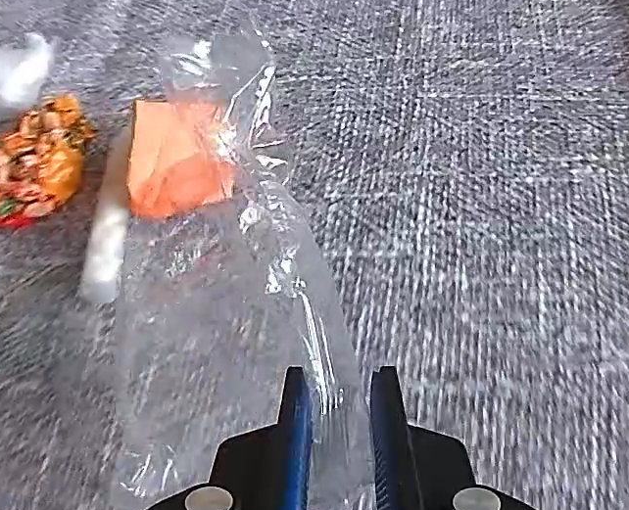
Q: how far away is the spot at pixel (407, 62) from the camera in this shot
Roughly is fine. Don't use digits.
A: twenty-five centimetres
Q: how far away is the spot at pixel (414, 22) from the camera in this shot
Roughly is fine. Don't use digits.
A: twenty-six centimetres
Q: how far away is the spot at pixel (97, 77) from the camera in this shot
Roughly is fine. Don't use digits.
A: thirty centimetres
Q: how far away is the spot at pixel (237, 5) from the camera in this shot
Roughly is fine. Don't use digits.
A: thirty centimetres
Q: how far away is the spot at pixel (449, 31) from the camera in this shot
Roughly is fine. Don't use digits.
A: twenty-five centimetres
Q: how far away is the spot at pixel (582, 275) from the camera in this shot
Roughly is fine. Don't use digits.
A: eighteen centimetres
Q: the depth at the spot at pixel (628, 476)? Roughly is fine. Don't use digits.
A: fourteen centimetres
